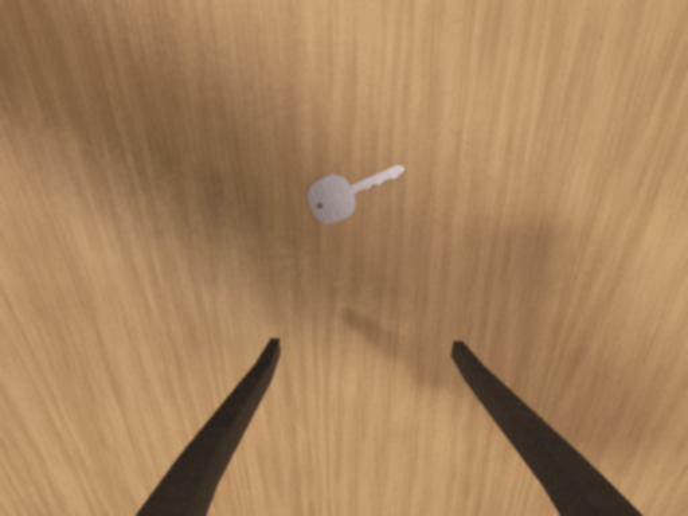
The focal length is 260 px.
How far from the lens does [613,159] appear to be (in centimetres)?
15.9

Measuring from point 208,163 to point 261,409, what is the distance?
0.192 metres

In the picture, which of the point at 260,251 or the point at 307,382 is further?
the point at 307,382

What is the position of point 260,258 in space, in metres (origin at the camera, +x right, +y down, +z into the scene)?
(-0.057, 0.000, 0.176)

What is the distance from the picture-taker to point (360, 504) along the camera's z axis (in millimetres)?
252

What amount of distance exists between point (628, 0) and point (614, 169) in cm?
8.6

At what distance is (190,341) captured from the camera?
19.6cm

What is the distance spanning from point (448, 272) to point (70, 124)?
248 millimetres

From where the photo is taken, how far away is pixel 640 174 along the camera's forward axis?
6.37 inches

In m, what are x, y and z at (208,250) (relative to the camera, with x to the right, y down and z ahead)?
(-0.090, -0.005, 0.174)

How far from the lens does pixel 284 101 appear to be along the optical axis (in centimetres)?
14.8

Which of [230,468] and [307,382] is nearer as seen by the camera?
[307,382]

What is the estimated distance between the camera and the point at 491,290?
185 millimetres

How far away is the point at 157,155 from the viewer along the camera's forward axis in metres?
0.156

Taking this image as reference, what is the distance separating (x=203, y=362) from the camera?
20.1cm

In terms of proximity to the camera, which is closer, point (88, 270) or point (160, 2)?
point (160, 2)

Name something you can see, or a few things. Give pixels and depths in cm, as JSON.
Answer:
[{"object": "key", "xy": [341, 194], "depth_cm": 16.1}]

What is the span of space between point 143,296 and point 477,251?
235 millimetres
